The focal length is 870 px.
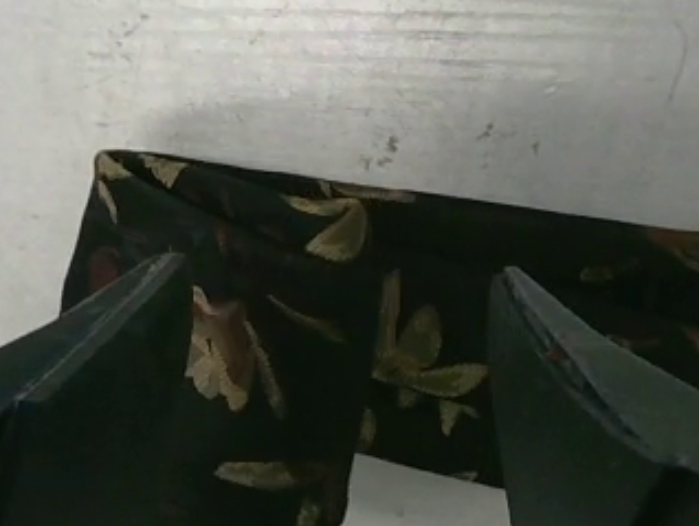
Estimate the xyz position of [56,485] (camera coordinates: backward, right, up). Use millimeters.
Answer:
(-92, -30, -23)

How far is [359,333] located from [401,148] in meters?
0.062

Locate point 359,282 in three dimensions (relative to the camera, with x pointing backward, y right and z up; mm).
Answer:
(-165, 2, -3)

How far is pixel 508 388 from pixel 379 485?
4.20 inches

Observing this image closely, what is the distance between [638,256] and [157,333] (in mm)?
118

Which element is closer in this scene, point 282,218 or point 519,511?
point 519,511

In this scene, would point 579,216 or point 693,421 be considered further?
point 579,216

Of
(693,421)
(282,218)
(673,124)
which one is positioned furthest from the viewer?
(673,124)

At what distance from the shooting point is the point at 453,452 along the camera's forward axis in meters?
0.217

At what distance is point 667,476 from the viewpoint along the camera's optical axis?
64 mm

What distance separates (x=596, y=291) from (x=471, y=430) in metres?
0.045

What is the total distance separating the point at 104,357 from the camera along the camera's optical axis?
0.106 m

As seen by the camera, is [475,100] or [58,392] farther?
[475,100]

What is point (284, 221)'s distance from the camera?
163 mm

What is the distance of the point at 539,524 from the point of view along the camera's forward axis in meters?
0.109

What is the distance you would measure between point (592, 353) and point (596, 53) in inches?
4.68

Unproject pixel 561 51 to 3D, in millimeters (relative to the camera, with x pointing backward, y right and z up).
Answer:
(-201, 50, 50)

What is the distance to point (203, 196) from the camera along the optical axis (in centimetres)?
17.1

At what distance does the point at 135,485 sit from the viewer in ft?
0.400

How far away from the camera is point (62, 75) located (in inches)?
8.76

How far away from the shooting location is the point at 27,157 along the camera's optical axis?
0.228 meters

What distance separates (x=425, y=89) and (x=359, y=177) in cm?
2.7

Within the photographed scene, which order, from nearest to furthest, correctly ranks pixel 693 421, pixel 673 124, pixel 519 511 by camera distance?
pixel 693 421, pixel 519 511, pixel 673 124
